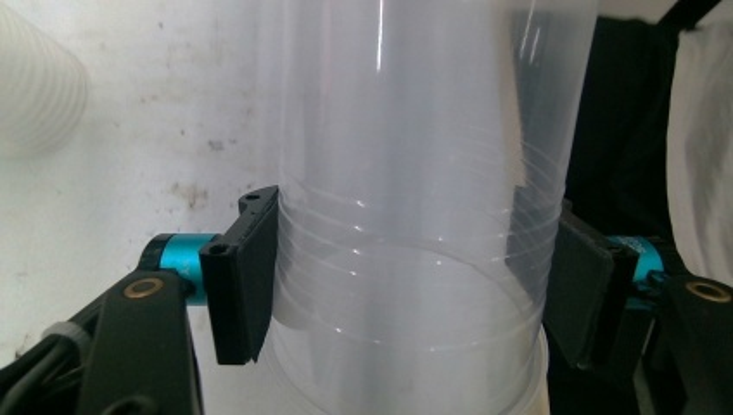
- Would you say point x=682, y=40 lies more than 20 centimeters from where the camera is?
= Yep
- Let me know the depth of point x=640, y=203. In cm, please.
= 33.4
- What distance separates point x=574, y=265 from the camera? In cm, please.
= 8.8
- I'm trying to figure out if point x=213, y=256 or point x=280, y=346 is closer to the camera. Which?
= point x=213, y=256
- What is the distance between the camera and point x=661, y=114? In cm, please.
= 32.1
- Is point x=204, y=251 at less than 3.6 centimeters from the camera?
= Nope
